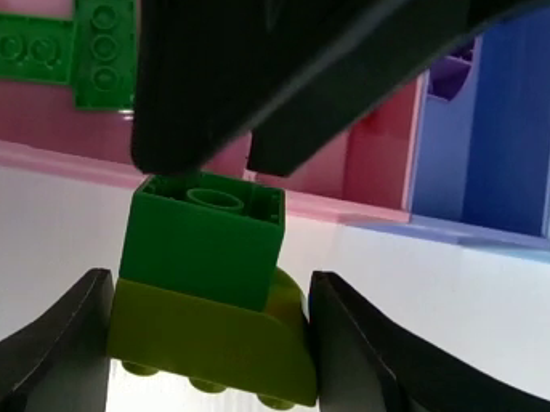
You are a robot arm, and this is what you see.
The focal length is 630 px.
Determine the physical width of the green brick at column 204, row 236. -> Roughly 3.1 centimetres.
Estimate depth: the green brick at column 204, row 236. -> Close to 12.8 centimetres.
